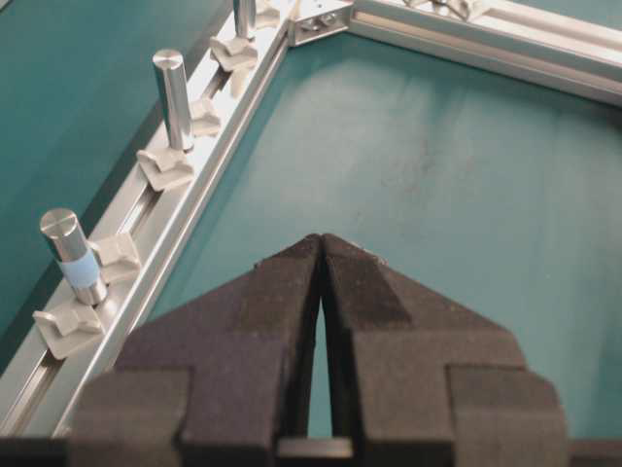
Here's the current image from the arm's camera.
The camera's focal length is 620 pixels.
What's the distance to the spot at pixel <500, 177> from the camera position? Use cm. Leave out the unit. 32.7
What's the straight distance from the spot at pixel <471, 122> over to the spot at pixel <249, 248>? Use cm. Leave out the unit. 14.9
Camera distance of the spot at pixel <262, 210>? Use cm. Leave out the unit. 30.5
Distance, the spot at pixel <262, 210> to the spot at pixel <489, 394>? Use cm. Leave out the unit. 23.9
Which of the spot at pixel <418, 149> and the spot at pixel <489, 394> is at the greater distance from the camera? spot at pixel <418, 149>
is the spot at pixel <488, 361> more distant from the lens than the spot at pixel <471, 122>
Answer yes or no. No.
